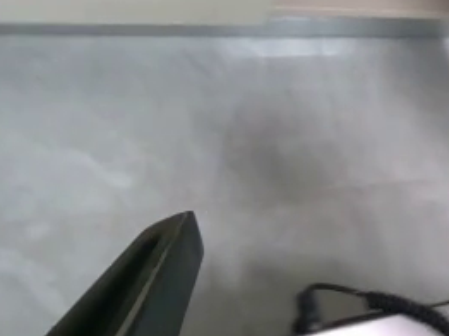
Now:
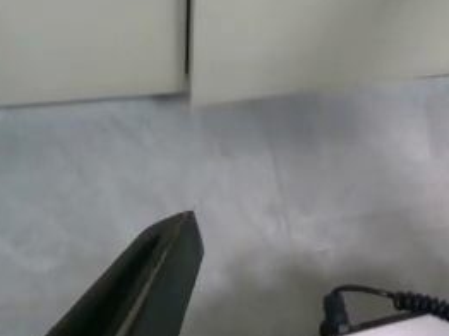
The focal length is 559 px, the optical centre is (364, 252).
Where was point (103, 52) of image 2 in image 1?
out of view
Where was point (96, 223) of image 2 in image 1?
[172, 146]
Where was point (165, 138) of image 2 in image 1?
[234, 72]
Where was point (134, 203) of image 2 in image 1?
[206, 130]
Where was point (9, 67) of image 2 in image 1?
out of view
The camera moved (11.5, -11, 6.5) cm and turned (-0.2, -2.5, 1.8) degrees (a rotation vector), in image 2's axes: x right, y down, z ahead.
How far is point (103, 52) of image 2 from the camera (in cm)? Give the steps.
Match in image 1: out of view, so can't triangulate
Depth ≈ 59.8 cm
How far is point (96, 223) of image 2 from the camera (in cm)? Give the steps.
Match in image 1: (172, 146)
Lens distortion: small
With the camera's turn undone = (172, 146) rotated by (0.2, 2.5, -1.8) degrees = (196, 151)
Parallax in x = 196 - 96 = 100 px
Pixels from centre = 196 - 364 = -168 px
Depth = (focal length * move right - pixels from centre * move ahead) / parallax = (559 * 11.5 - (-168) * 6.5) / 100 = (6428.5 - (-1092)) / 100 = 7520.5 / 100 = 75.2 cm
